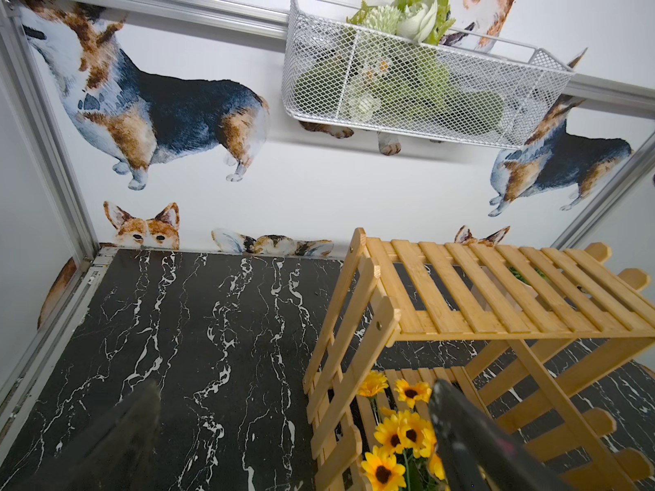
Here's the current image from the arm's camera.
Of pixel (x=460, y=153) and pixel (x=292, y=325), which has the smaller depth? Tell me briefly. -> Looking at pixel (x=460, y=153) and pixel (x=292, y=325), the camera sits closer to pixel (x=292, y=325).
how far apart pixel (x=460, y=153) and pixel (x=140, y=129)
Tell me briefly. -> The segment joining pixel (x=460, y=153) and pixel (x=140, y=129) has a length of 0.63 m.
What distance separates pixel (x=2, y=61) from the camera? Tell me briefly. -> The distance from the camera to pixel (x=2, y=61) is 0.31 m.
